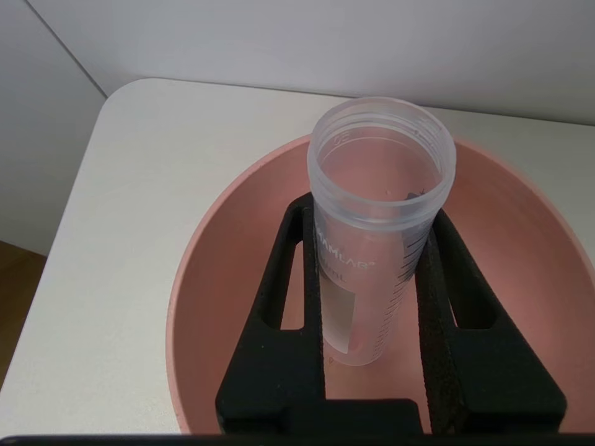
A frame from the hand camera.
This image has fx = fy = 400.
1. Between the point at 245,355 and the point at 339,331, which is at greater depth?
point at 339,331
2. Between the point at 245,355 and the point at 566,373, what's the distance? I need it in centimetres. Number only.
12.5
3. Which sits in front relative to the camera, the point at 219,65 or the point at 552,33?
point at 552,33
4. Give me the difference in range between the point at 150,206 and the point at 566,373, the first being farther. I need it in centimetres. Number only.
10.2
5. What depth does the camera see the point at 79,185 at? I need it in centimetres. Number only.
24.3
